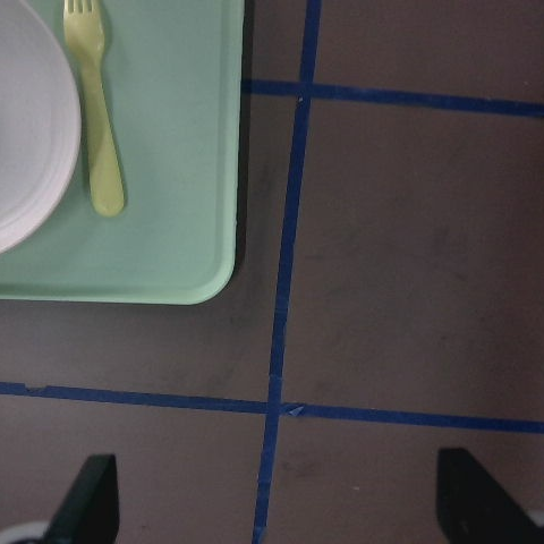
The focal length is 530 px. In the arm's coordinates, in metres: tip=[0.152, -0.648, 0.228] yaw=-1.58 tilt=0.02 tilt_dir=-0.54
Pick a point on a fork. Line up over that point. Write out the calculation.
Fork: at (85, 36)
Going straight down, the gripper lands at: (250, 325)
Offset right in the picture ≈ -0.107 m
Offset up in the picture ≈ 0.201 m
Picture right, in the arm's axes = (cos(yaw), sin(yaw)) = (cos(-1.58), sin(-1.58)) = (-0.009, -1.000)
Picture up, in the arm's axes = (-sin(yaw), cos(yaw)) = (1.000, -0.009)
Move = offset right × picture right + offset up × picture up = -0.107 × (-0.009, -1.000) + 0.201 × (1.000, -0.009) = (0.202, 0.105) m
Target = tip + move = (0.152, -0.648) + (0.202, 0.105) = (0.354, -0.543) m
Length of the move = √(0.202² + 0.105²) = 0.228 m
Lined up before moving (within 0.02 m)? 0.228 ≥ 0.02, so no
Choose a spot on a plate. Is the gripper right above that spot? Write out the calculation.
Plate: at (22, 99)
Going straight down, the gripper lands at: (250, 325)
Offset right in the picture ≈ -0.152 m
Offset up in the picture ≈ 0.162 m
Picture right, in the arm's axes = (cos(yaw), sin(yaw)) = (cos(-1.58), sin(-1.58)) = (-0.009, -1.000)
Picture up, in the arm's axes = (-sin(yaw), cos(yaw)) = (1.000, -0.009)
Move = offset right × picture right + offset up × picture up = -0.152 × (-0.009, -1.000) + 0.162 × (1.000, -0.009) = (0.163, 0.151) m
Target = tip + move = (0.152, -0.648) + (0.163, 0.151) = (0.315, -0.497) m
Length of the move = √(0.163² + 0.151²) = 0.222 m
Lined up (within 0.02 m)? 0.222 ≥ 0.02, so no
